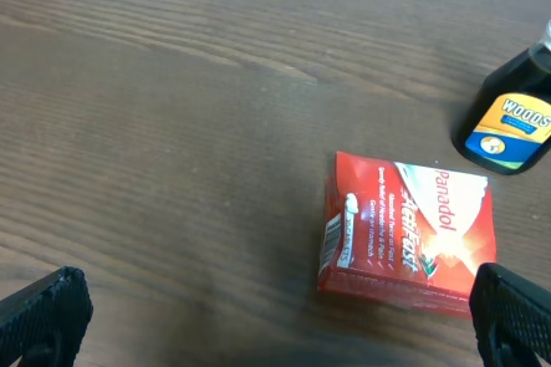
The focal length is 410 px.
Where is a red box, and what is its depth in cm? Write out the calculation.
Pixel: (409, 243)
Endpoints: (326, 222), (496, 250)
Span in pixels = √((496 - 326)² + (250 - 222)²) = 172 px
Physical span ≈ 8.3 cm
Depth = focal length · physical span / span in pixels = 410 · 8.3 / 172 = 19.8 cm
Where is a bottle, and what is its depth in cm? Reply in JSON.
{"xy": [525, 110], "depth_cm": 22.1}
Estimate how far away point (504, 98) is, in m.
0.226
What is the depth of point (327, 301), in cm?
20.8
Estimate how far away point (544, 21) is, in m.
0.373
